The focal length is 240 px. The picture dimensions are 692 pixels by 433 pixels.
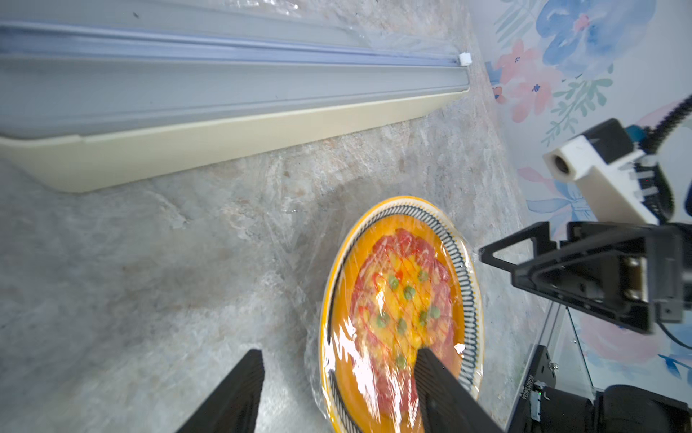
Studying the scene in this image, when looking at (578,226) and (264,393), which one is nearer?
(264,393)

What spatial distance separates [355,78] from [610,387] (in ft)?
1.60

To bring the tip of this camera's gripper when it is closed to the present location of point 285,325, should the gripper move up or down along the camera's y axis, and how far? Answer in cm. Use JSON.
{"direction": "down", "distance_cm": 1.9}

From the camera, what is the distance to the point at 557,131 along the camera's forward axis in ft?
1.60

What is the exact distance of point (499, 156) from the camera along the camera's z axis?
0.46 meters

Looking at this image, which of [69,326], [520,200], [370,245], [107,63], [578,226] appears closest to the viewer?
[107,63]

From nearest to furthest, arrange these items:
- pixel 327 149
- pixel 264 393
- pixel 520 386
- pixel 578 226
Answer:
pixel 264 393, pixel 327 149, pixel 578 226, pixel 520 386

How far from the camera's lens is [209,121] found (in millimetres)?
106

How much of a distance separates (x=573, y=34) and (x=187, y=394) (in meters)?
0.71

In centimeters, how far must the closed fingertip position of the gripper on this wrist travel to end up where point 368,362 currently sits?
9.6

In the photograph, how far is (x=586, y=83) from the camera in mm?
441

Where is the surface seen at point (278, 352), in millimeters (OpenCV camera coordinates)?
(-42, 84, 164)

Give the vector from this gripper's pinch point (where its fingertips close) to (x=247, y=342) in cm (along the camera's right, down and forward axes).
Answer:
(-5.9, 2.2, 5.8)

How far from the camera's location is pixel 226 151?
0.14m

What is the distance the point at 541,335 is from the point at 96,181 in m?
0.63

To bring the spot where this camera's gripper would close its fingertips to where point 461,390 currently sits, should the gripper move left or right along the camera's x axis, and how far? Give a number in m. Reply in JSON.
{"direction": "right", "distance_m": 0.035}

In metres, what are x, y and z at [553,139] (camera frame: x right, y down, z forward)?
(0.437, -0.156, 0.496)

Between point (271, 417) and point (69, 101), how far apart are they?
6.99 inches

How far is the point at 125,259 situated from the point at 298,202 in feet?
0.35

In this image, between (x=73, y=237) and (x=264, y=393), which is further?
(x=264, y=393)

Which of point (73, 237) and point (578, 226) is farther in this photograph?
point (578, 226)

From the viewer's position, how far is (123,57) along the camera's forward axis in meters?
0.09

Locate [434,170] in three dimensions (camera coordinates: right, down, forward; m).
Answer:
(0.123, -0.061, 0.316)

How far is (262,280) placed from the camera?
0.542 feet

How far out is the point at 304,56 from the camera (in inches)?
5.31

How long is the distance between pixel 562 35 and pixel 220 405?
686mm

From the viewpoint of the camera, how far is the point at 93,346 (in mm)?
114
